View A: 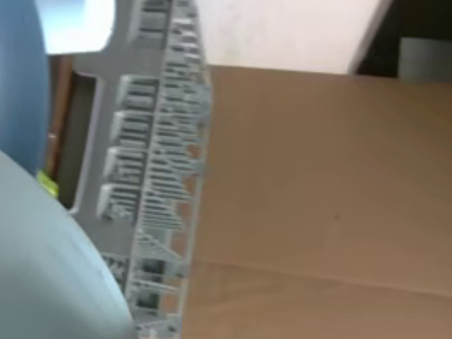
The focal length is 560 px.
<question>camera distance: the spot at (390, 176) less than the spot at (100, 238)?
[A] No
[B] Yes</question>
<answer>A</answer>
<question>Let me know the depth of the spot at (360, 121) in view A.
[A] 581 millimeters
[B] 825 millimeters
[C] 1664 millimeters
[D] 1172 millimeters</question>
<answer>D</answer>
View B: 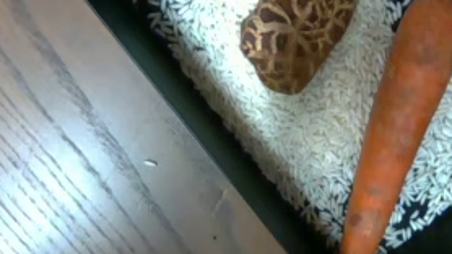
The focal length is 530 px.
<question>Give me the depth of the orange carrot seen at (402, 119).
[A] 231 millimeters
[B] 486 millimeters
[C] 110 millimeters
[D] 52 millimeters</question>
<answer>A</answer>
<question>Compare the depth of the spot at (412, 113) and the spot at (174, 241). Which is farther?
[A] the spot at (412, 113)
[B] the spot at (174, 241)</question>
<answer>B</answer>
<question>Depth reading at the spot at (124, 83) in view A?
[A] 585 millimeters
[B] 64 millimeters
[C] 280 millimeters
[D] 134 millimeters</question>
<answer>A</answer>
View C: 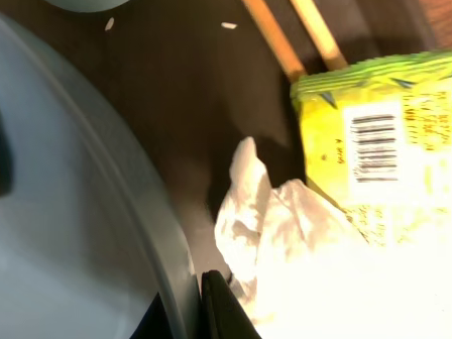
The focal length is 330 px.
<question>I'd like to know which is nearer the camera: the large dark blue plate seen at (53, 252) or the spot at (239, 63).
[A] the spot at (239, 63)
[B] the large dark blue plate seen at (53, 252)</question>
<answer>B</answer>
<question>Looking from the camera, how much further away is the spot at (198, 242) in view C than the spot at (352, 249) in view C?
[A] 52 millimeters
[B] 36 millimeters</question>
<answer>B</answer>
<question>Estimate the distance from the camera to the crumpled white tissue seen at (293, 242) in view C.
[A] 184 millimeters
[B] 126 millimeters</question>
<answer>B</answer>
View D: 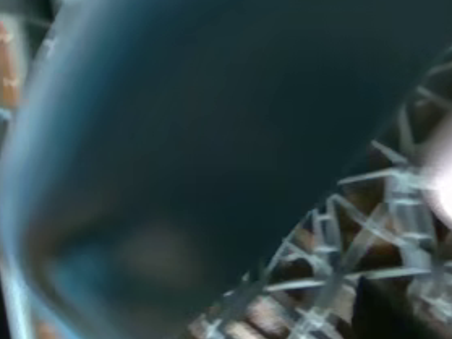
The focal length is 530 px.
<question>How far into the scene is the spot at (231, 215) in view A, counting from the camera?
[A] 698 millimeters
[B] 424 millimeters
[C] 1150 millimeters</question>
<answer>C</answer>
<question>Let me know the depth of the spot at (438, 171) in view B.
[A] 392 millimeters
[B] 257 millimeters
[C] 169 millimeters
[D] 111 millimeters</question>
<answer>B</answer>
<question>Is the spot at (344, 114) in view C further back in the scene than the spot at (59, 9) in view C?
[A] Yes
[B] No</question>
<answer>B</answer>
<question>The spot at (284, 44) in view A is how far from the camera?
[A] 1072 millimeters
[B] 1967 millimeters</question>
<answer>A</answer>
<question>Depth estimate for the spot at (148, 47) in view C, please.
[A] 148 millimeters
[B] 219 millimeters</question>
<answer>A</answer>
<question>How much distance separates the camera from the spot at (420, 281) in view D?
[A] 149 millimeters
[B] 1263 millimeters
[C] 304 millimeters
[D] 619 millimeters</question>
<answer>C</answer>
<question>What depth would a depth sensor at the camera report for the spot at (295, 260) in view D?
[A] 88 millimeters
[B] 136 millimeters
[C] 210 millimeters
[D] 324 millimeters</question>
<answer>D</answer>
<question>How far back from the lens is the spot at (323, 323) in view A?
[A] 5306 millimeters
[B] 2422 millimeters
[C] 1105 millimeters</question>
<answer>C</answer>
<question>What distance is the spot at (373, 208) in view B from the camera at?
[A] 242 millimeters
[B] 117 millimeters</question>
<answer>A</answer>
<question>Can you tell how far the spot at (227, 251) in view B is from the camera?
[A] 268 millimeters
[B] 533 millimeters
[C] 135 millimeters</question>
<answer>A</answer>
